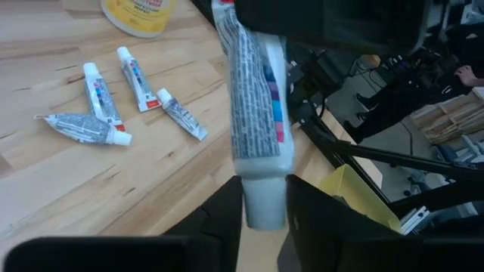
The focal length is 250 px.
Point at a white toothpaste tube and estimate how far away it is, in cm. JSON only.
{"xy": [178, 113], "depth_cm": 38.0}
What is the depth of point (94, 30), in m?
0.379
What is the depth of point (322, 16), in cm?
10.0
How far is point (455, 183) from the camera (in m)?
0.483
